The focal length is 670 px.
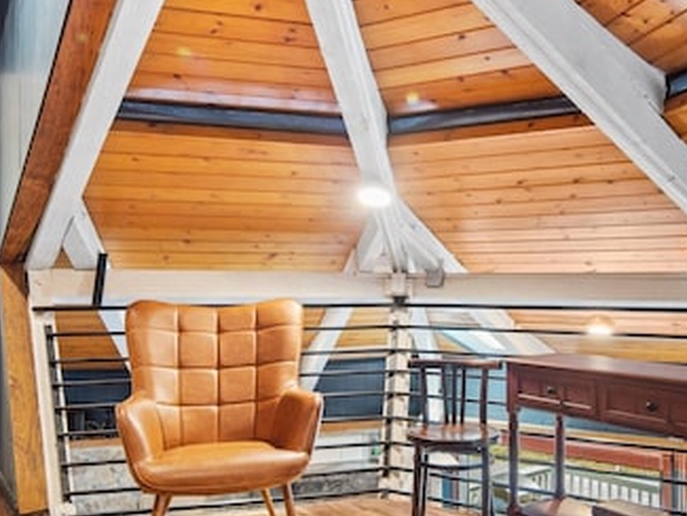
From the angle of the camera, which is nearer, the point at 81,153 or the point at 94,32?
the point at 94,32

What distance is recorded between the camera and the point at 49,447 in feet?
10.2

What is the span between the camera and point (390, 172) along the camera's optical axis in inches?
127

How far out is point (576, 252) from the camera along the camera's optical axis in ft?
11.3

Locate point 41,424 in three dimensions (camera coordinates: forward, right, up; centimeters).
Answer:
(319, -134, -76)

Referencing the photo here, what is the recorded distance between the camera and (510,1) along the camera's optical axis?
2034 mm

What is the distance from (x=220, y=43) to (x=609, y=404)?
2083mm

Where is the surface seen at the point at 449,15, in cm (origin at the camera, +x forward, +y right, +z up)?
(251, 40, 89)

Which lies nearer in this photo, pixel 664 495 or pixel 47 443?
pixel 47 443

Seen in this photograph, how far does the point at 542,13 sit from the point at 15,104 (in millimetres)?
2246

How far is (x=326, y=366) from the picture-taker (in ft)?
17.8

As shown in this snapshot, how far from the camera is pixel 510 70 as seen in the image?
8.63 ft

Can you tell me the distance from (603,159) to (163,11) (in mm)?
1840

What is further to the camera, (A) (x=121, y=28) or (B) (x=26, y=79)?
(B) (x=26, y=79)

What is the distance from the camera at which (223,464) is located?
2248mm

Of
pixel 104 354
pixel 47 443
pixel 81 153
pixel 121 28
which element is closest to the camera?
pixel 121 28

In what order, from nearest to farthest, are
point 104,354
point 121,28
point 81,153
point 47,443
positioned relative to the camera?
1. point 121,28
2. point 81,153
3. point 47,443
4. point 104,354

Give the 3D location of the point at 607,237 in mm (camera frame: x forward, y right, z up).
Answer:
(3188, 1313, 99)

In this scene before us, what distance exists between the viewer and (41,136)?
259 centimetres

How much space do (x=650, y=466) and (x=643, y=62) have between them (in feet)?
13.9

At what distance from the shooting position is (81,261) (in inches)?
141

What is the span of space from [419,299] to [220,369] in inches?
50.3

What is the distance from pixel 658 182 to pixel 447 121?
97 centimetres
